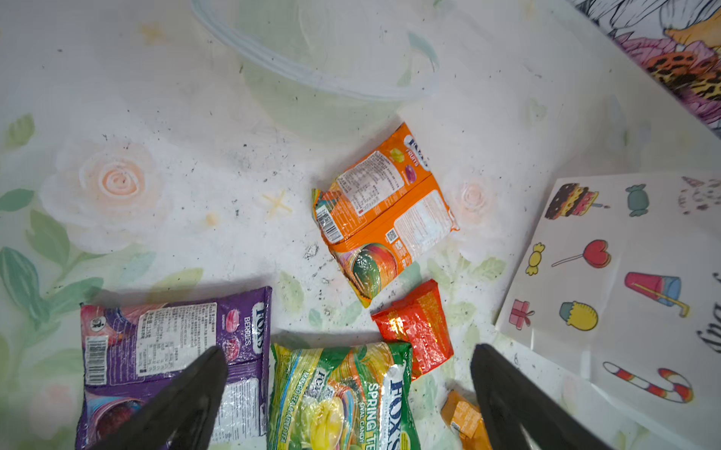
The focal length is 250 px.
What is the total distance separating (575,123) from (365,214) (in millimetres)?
367

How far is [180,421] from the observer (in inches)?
2.75

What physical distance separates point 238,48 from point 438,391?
430mm

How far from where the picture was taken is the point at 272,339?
0.27 metres

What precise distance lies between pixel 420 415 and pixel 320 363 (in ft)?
0.51

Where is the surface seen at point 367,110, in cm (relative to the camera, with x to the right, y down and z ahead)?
(0.8, -12.4, 29.1)

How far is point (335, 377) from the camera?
0.26m

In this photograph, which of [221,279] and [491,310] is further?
[491,310]

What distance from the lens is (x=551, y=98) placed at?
14.68 inches

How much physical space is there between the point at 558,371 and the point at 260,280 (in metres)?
0.43

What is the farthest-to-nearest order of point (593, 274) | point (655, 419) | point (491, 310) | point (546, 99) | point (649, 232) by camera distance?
1. point (546, 99)
2. point (491, 310)
3. point (593, 274)
4. point (649, 232)
5. point (655, 419)

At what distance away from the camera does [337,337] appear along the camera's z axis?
0.29 meters

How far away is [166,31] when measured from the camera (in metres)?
0.23

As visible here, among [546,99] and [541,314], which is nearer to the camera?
[541,314]

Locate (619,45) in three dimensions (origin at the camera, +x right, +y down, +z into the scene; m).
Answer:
(0.440, -0.286, 0.441)

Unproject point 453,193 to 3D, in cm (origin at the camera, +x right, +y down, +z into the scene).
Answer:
(11.7, -3.8, 32.7)

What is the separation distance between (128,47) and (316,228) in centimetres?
23.4

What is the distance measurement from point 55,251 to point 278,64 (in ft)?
0.85

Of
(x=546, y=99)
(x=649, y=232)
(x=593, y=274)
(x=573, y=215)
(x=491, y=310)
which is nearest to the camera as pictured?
(x=649, y=232)

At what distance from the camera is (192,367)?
79 millimetres

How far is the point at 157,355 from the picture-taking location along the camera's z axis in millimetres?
209

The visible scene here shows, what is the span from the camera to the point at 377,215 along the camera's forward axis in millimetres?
261

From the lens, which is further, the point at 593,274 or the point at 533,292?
the point at 533,292
